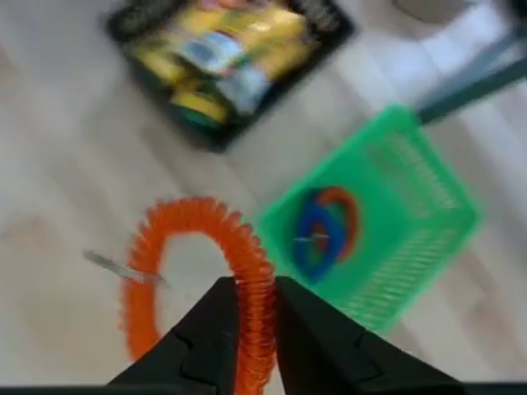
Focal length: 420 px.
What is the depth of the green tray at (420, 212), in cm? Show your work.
Actual span ~ 12.1 cm
Edges: (321, 164), (424, 288)
Span in pixels = sqrt((424 - 321)**2 + (288 - 164)**2) = 161 px
Distance from the camera = focal length * actual span / span in pixels = 420 * 12.1 / 161 = 31.6 cm
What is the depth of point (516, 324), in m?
0.374
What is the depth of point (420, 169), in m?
0.328
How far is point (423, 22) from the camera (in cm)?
39.1
